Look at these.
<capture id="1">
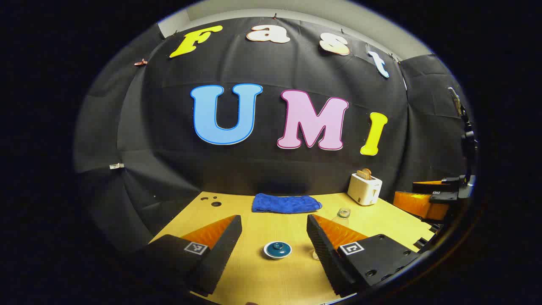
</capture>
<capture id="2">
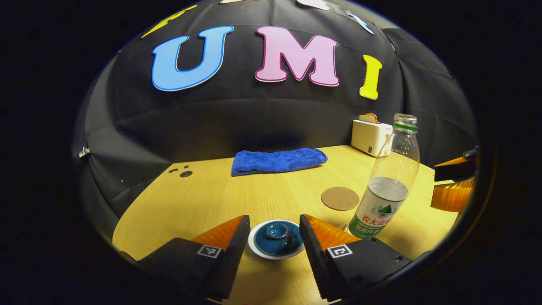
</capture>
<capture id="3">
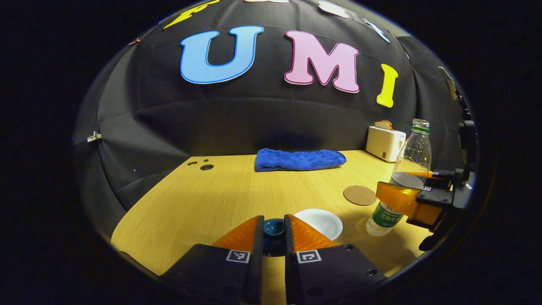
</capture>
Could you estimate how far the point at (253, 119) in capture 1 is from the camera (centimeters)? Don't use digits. fifty-nine centimetres
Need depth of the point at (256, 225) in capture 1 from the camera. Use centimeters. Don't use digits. forty-eight centimetres
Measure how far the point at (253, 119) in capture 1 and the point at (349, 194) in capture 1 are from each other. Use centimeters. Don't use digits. seventy-five centimetres
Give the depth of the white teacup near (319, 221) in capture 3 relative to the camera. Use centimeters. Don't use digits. eighteen centimetres
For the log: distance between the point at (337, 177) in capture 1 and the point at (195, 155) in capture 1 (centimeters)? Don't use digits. eighty centimetres
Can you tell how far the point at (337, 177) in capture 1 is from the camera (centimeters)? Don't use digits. seventy-two centimetres
